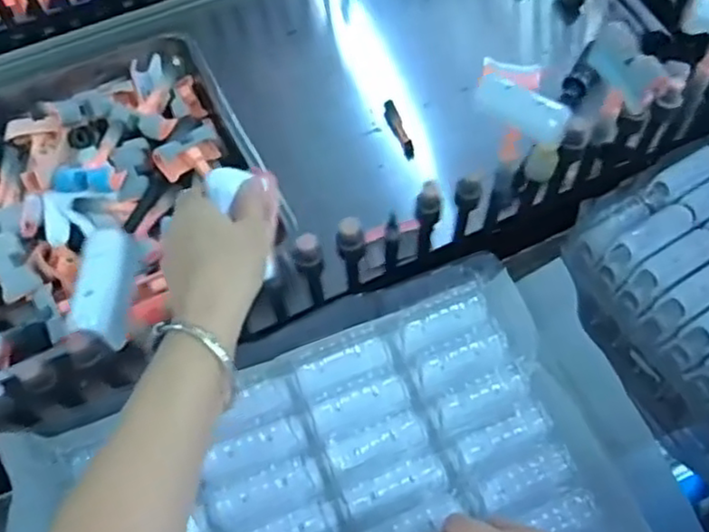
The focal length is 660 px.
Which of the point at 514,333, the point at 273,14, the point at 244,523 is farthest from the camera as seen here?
the point at 273,14

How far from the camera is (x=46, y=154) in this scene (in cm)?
78.8

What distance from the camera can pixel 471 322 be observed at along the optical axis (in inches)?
19.37

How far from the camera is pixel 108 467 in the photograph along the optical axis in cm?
31.4

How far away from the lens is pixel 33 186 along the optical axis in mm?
782

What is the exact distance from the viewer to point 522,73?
0.87 metres

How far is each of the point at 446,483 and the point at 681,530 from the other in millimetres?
159

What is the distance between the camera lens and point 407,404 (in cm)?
47.3

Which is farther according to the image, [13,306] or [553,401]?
[13,306]

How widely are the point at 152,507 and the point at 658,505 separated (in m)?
0.33

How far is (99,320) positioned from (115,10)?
2.287 ft

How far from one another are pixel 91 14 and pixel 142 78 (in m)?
0.18

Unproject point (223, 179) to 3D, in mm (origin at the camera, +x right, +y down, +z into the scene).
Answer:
(-90, -59, 464)

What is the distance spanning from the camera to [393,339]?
48.7 cm

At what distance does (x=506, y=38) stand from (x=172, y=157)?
0.71 metres

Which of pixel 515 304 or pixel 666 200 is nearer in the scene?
pixel 515 304

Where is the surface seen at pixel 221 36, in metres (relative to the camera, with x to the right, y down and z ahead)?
(-0.210, -0.362, 1.080)

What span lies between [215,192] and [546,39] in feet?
2.97

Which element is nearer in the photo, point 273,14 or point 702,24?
point 702,24

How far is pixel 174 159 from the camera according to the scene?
77.3cm

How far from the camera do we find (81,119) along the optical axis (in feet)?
2.72

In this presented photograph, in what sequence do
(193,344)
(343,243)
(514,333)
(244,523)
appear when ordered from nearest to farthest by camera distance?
(193,344)
(244,523)
(514,333)
(343,243)

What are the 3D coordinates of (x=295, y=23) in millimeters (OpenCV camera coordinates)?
(-97, -406, 1137)
